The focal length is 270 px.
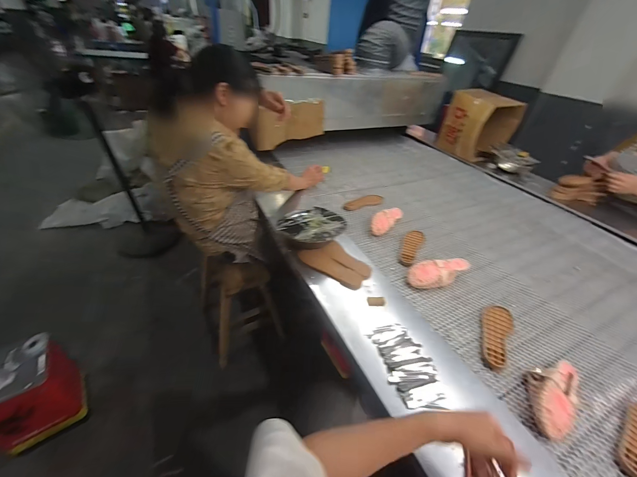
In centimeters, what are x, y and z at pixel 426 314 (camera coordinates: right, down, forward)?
(31.9, 22.5, 79.2)

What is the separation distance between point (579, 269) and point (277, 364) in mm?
1372

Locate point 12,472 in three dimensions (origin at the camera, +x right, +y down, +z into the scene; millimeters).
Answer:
(-1077, 826, 946)

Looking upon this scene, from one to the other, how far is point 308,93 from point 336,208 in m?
1.101

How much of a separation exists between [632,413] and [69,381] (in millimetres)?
1728

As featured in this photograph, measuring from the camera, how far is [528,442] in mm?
544

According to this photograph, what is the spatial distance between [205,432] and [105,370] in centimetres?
56.2

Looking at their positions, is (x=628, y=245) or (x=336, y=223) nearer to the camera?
(x=336, y=223)

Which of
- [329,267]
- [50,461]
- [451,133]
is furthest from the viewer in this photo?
[451,133]

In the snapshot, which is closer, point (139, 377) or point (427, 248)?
point (427, 248)

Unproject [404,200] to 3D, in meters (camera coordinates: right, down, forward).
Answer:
(0.428, -0.191, 1.335)

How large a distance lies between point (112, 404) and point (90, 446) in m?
0.146

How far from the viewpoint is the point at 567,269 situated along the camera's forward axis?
1.033m

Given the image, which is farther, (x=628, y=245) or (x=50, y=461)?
(x=628, y=245)

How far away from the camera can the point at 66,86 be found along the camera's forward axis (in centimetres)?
139.0

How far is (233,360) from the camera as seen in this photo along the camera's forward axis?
4.407 feet

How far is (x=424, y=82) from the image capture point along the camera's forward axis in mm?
1713

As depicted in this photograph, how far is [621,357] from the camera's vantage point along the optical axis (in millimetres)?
725

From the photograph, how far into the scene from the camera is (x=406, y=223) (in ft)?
3.649

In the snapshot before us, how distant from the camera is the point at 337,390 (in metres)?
1.417

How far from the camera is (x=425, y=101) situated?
1.840 meters

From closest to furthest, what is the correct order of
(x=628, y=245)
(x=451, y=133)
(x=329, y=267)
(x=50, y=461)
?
(x=329, y=267) → (x=50, y=461) → (x=628, y=245) → (x=451, y=133)

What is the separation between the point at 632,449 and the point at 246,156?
1.150 metres
